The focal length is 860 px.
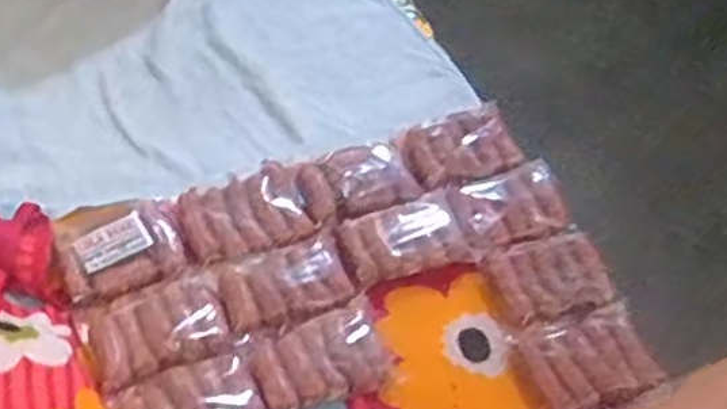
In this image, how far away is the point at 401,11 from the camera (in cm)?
122.8

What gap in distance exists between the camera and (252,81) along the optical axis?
3.586ft

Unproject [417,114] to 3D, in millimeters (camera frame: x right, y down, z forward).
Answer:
(68, -113, 1087)

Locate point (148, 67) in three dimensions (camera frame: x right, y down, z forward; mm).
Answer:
(-273, -174, 1081)

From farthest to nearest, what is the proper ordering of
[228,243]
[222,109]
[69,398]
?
[222,109] → [228,243] → [69,398]

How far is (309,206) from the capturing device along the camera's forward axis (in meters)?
0.947

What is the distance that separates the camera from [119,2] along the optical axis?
116.8 centimetres

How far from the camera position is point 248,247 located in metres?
0.908

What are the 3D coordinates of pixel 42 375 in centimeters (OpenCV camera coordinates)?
(-28.1, 15.0, 73.8)

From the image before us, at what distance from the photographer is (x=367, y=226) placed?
0.916 m

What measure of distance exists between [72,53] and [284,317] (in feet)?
1.691

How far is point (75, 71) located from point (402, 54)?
42.9 cm

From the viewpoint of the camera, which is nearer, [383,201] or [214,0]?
[383,201]

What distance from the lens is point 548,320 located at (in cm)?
88.8

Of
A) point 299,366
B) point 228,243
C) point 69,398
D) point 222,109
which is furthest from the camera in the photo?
point 222,109

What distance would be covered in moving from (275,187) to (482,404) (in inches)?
12.88

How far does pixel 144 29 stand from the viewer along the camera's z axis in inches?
44.31

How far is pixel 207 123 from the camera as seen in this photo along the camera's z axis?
1045mm

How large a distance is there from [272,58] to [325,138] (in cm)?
14.0

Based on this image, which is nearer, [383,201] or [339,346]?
[339,346]

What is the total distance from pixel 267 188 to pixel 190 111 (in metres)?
0.172

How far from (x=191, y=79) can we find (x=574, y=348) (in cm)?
56.7

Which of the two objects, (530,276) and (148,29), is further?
(148,29)
